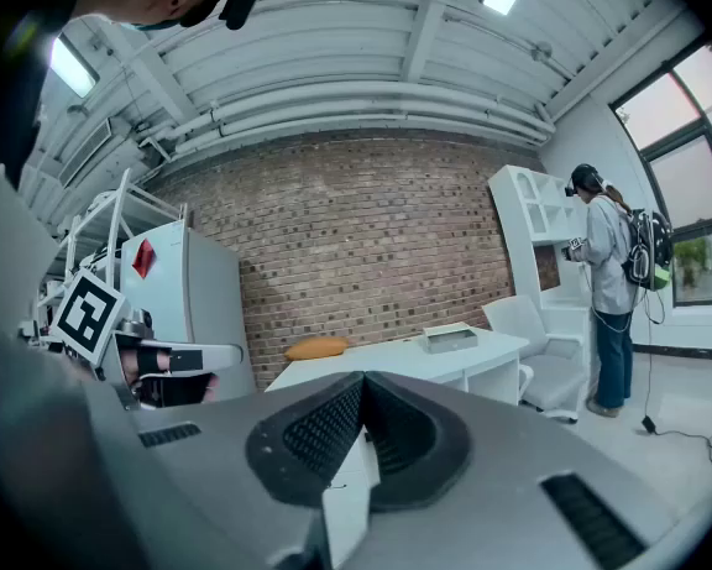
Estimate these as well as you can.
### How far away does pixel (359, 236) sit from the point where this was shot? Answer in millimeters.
1316 mm

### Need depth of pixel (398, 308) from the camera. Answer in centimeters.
129.1 cm

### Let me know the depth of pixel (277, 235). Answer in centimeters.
129.6 cm

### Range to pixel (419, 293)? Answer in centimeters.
130.5 cm

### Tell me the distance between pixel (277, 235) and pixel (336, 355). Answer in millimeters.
939 mm

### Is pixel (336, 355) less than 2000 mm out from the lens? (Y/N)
Y

